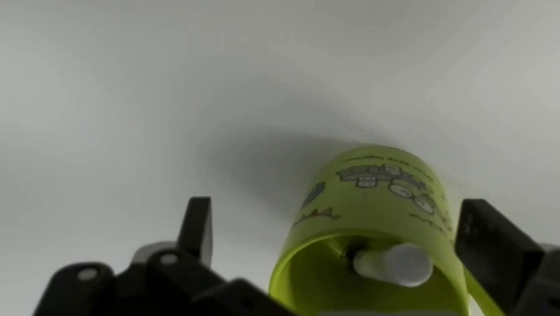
Q1. What's the depth of the marker seen at (397, 264) in this frame?
A1. ~6.8 in

Q2. So how far away from us is the cup seen at (362, 208) in this picture?
A2. ~8.1 in

Q3. What's the straight distance from the cup seen at (362, 208) over to the point at (351, 286)?
A3. ~3.3 in

Q4. Looking at this photo, would you say the point at (221, 110) is nearer to the camera than the point at (525, 314)? (Y/N)
A4. N

Q5. From where the camera stands, is the point at (544, 113) or the point at (202, 109) closer?
A5. The point at (544, 113)

Q6. Ranking the point at (264, 242) and the point at (224, 46) by distance from the camera, which comes out farther?
A6. The point at (264, 242)

Q7. Distance, the point at (264, 242) to the point at (544, 113)?
A7. ~7.3 in

Q8. If I'm looking through this camera, how far away is the point at (351, 286)?
A8. ~10.6 in

